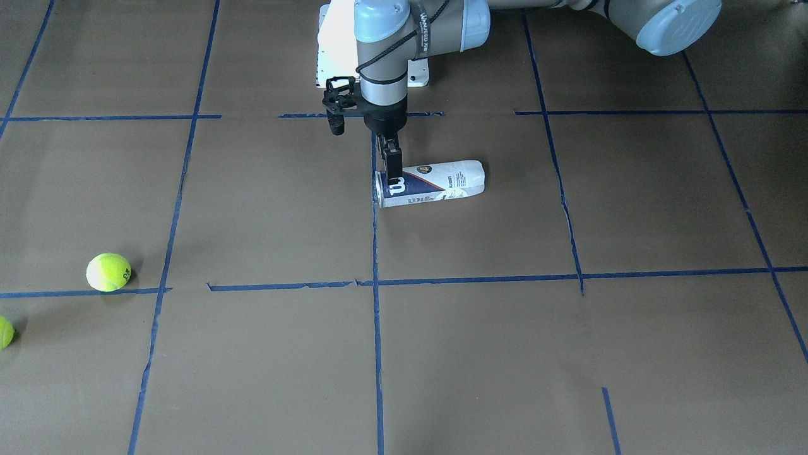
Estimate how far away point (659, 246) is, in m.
0.888
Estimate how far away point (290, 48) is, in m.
1.065
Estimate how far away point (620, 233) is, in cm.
89.8
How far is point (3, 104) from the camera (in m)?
0.960
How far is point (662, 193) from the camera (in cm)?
94.9
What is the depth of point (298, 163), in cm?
93.3
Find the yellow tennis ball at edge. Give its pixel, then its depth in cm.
(7, 330), 74.0 cm
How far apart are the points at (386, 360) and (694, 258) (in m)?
0.653
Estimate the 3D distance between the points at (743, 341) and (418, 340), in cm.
61.2
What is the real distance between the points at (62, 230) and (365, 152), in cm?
61.3
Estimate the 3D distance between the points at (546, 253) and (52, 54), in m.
1.207
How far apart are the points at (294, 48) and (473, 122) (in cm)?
47.7
